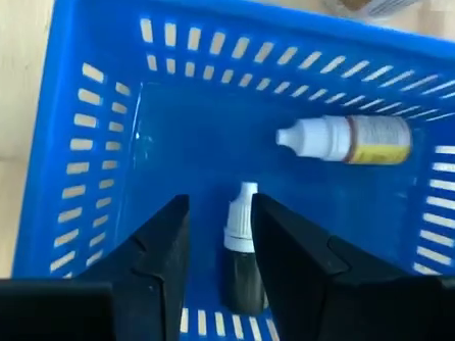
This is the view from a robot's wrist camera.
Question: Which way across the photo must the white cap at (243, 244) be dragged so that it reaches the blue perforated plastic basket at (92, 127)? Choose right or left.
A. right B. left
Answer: B.

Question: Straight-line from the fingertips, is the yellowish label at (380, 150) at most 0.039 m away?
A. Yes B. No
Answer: B.

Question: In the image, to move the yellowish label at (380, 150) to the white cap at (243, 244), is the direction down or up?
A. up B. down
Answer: B.

